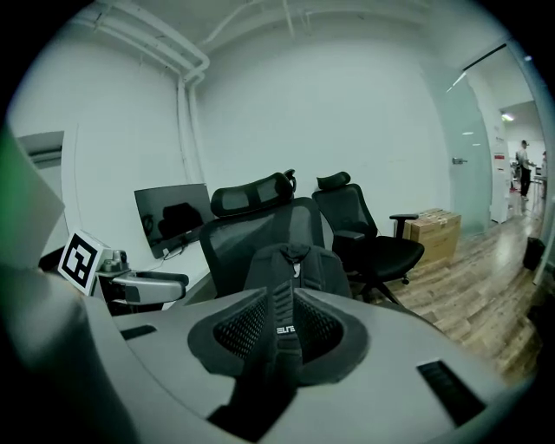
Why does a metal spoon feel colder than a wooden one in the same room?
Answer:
Metal conducts heat away from your hand faster than wood does.
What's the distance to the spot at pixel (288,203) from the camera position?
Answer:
616 millimetres
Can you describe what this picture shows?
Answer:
It is a wide-angle view of an office with black mesh chairs, a monitor, a cardboard box and a glass door, with a gripper in the foreground.
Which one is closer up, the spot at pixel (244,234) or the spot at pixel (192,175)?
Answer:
the spot at pixel (244,234)
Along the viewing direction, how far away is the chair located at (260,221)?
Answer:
584 millimetres
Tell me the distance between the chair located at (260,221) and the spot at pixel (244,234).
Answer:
93 millimetres
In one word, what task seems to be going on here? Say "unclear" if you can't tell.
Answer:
Unclear
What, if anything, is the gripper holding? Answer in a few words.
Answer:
Nothing that can be seen
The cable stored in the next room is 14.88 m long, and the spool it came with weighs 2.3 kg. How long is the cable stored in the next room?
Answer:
The cable is 14.88 m long.
